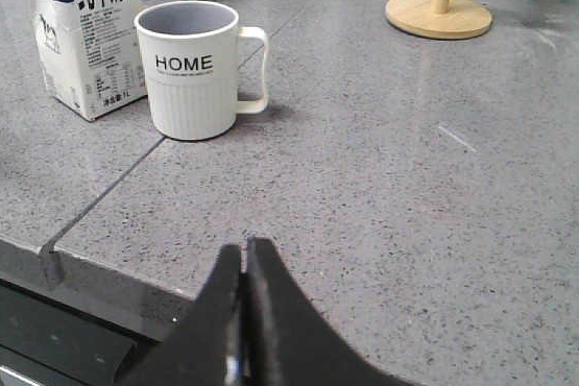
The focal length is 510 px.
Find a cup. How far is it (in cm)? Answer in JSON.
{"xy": [188, 38], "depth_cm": 38.2}
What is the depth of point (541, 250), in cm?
32.7
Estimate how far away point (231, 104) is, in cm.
43.7
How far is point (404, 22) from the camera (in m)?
0.622
